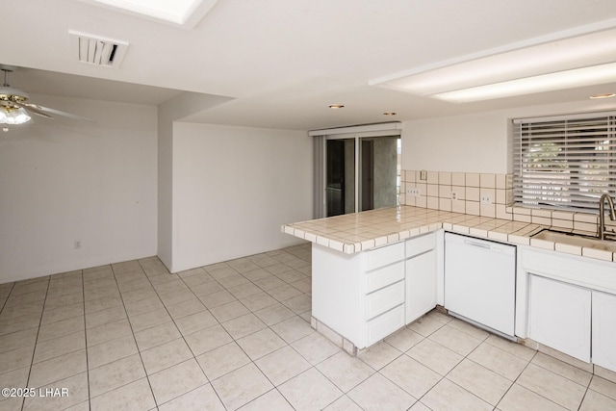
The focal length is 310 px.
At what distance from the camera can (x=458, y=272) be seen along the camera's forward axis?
2787 mm

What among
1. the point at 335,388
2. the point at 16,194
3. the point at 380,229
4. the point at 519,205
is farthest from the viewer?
the point at 16,194

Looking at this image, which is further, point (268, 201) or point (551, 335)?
point (268, 201)

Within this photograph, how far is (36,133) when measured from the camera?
12.9ft

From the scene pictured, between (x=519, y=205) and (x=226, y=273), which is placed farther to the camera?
(x=226, y=273)

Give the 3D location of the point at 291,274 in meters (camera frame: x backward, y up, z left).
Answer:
(-4.10, -0.91, 0.22)

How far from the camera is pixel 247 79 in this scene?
2.03 m

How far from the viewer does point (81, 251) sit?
433 centimetres

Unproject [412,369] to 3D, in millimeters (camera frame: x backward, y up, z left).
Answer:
(-2219, -1164, -743)

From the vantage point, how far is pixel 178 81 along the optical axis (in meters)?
2.04

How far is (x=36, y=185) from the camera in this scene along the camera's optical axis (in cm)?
396

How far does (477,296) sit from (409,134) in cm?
200

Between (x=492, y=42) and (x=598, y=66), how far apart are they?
0.88 m

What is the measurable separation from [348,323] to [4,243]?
432 cm

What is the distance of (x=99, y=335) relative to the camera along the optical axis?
2.69 metres

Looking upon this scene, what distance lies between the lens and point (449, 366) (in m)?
2.24

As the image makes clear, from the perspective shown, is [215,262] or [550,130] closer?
[550,130]

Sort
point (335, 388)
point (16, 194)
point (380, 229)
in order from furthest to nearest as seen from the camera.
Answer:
point (16, 194) > point (380, 229) > point (335, 388)

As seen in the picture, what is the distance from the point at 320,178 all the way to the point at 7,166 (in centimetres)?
423

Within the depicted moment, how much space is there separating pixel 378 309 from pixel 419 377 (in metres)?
0.51

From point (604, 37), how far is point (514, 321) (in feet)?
6.56

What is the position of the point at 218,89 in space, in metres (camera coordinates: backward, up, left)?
(-2.27, 0.85, 0.65)

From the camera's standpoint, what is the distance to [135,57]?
5.23ft
